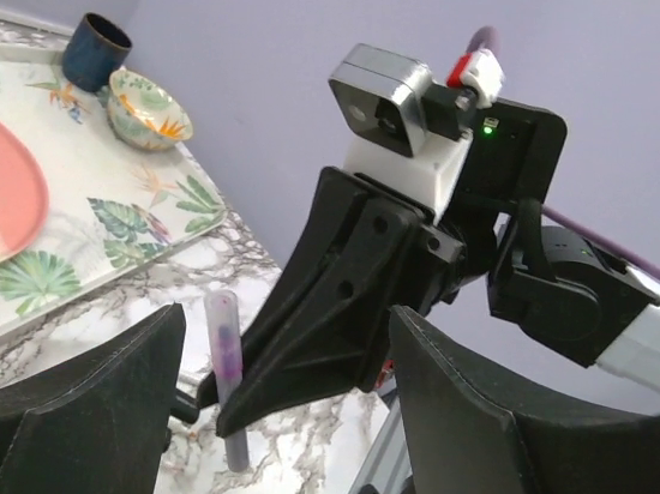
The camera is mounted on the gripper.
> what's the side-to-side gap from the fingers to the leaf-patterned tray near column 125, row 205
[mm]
left 202 mm
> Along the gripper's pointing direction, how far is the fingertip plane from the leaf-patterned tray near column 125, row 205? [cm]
31.0 cm
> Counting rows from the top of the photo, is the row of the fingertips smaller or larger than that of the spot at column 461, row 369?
smaller
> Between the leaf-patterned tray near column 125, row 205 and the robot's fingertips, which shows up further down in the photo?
the robot's fingertips
